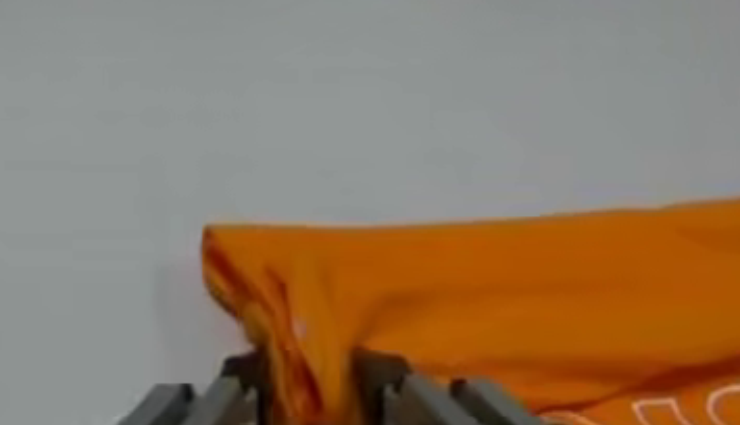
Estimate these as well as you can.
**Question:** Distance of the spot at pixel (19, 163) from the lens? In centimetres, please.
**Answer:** 27 cm

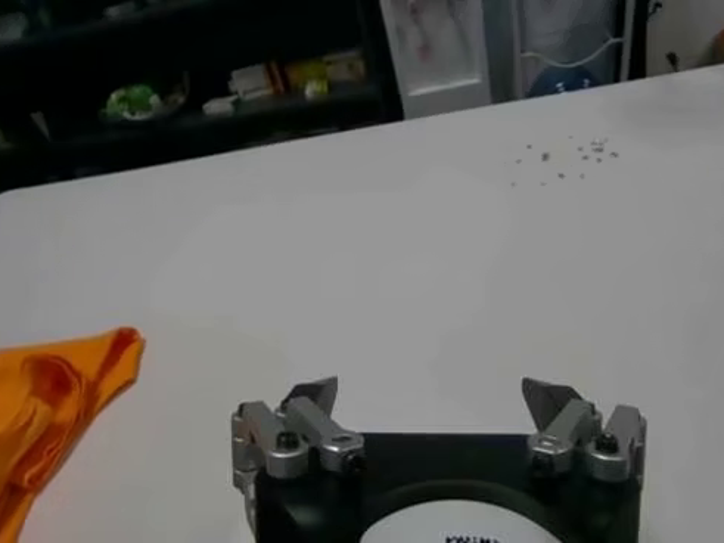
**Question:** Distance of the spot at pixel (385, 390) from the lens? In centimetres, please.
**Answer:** 34 cm

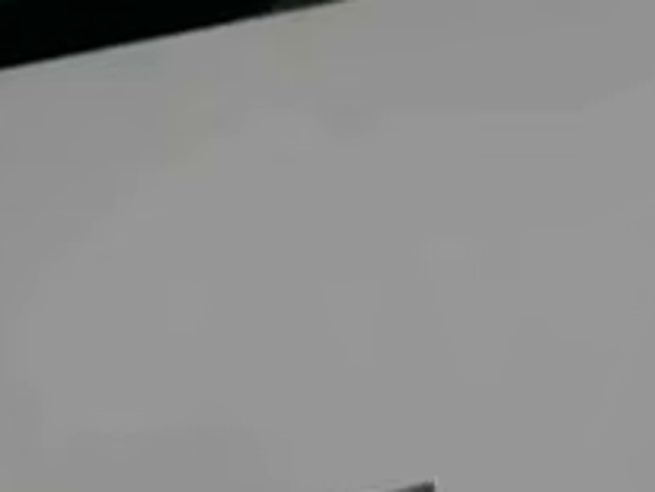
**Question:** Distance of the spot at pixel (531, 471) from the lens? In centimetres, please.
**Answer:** 35 cm

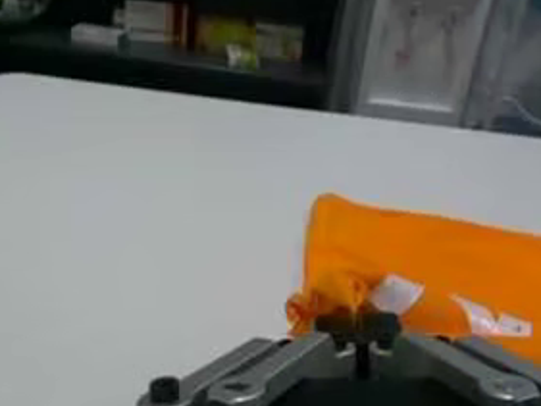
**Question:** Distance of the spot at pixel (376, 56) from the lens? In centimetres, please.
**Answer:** 161 cm

